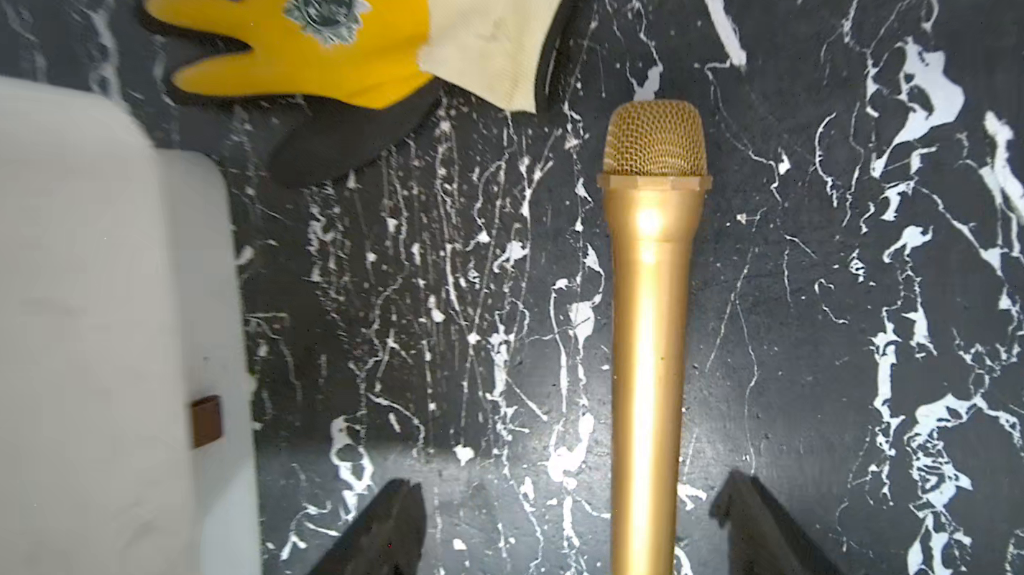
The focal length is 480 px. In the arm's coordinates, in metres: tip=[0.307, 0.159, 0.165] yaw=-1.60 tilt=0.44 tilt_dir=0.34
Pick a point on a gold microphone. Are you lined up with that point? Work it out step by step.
Gold microphone: pixel (649, 349)
Where the gripper would land: (623, 336)
Offset right in the picture ≈ 0.012 m
Offset up in the picture ≈ -0.005 m
Picture right, in the arm's axes = (cos(yaw), sin(yaw)) = (cos(-1.60), sin(-1.60)) = (-0.029, -1.000)
Picture up, in the arm's axes = (-sin(yaw), cos(yaw)) = (1.000, -0.029)
Move = offset right * picture right + offset up * picture up = 0.012 * (-0.029, -1.000) + (-0.005) * (1.000, -0.029) = (-0.005, -0.012) m
Goal = tip + move = (0.307, 0.159) + (-0.005, -0.012) = (0.302, 0.147) m
Distance to move = sqrt((-0.005)^2 + (-0.012)^2) = 0.013 m
Lined up (within 0.02 m)? 0.013 < 0.02, so yes
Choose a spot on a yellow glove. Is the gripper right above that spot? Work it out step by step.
Yellow glove: pixel (322, 7)
Where the gripper would land: (623, 336)
Offset right in the picture ≈ -0.148 m
Offset up in the picture ≈ 0.143 m
Picture right, in the arm's axes = (cos(yaw), sin(yaw)) = (cos(-1.60), sin(-1.60)) = (-0.029, -1.000)
Picture up, in the arm's axes = (-sin(yaw), cos(yaw)) = (1.000, -0.029)
Move = offset right * picture right + offset up * picture up = -0.148 * (-0.029, -1.000) + 0.143 * (1.000, -0.029) = (0.147, 0.144) m
Goal = tip + move = (0.307, 0.159) + (0.147, 0.144) = (0.454, 0.303) m
Distance to move = sqrt(0.147^2 + 0.144^2) = 0.206 m
Lined up (within 0.02 m)? 0.206 >= 0.02, so no
